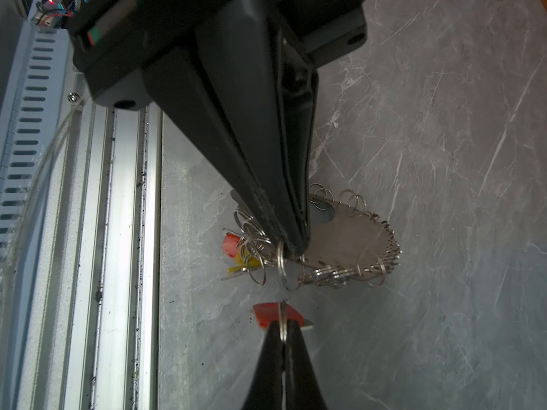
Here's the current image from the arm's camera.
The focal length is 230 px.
Question: Depth estimate for the aluminium rail located at [120, 213], please. I need it in mm.
Answer: 224

Question: Depth estimate for pixel [458, 352], please. I need it in mm.
Answer: 238

Question: Depth estimate for pixel [375, 20], please. I need it in mm.
Answer: 343

